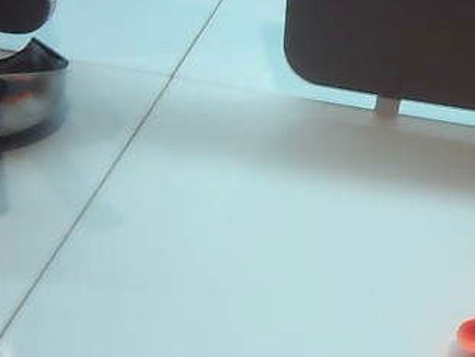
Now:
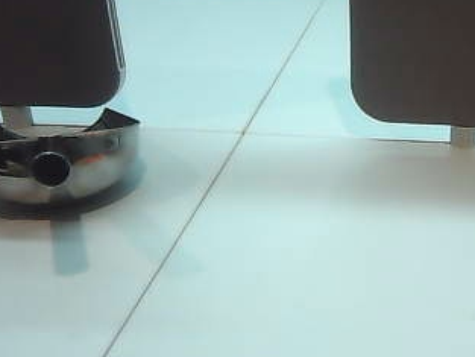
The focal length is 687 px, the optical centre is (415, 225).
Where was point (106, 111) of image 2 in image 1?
[34, 42]
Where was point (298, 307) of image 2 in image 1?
[210, 269]
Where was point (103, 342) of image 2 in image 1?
[22, 289]
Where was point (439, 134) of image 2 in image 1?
[364, 101]
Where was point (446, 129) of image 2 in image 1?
[372, 98]
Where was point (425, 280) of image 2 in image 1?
[331, 253]
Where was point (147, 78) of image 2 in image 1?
out of view
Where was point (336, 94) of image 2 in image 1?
[268, 43]
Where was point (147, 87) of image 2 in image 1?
[76, 10]
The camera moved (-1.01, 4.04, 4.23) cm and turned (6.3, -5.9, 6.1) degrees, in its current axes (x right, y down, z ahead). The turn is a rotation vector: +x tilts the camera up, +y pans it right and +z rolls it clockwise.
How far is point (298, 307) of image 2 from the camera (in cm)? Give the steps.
In image 1: (210, 269)
Lens distortion: small
With the camera's turn undone = (210, 269) rotated by (-6.3, 5.9, -6.1) degrees = (292, 361)
Shift in y = 361 - 307 = 54 px
Pixels from centre = 361 - 225 = 136 px
Depth = (focal length × move down - pixels from centre × move ahead) / shift = (687 × 4.04 - 136 × 4.23) / 54 = (2775.48 - 575.28) / 54 = 2200.2 / 54 = 40.7 cm
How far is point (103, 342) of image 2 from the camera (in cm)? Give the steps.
In image 1: (22, 289)
Lens distortion: small
With the camera's turn undone = (22, 289) rotated by (-6.3, 5.9, -6.1) degrees = (117, 398)
Shift in y = 398 - 342 = 56 px
Pixels from centre = 398 - 225 = 173 px
Depth = (focal length × move down - pixels from centre × move ahead) / shift = (687 × 4.04 - 173 × 4.23) / 56 = (2775.48 - 731.79) / 56 = 2043.69 / 56 = 36.5 cm
